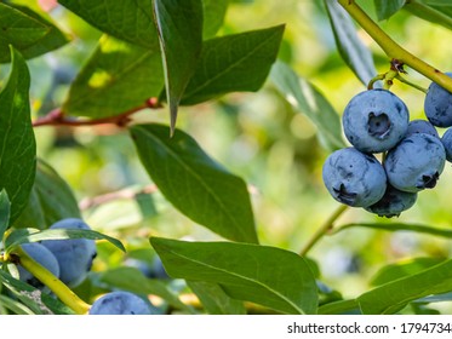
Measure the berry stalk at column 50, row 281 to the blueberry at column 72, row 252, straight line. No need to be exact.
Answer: It's about 4 centimetres.
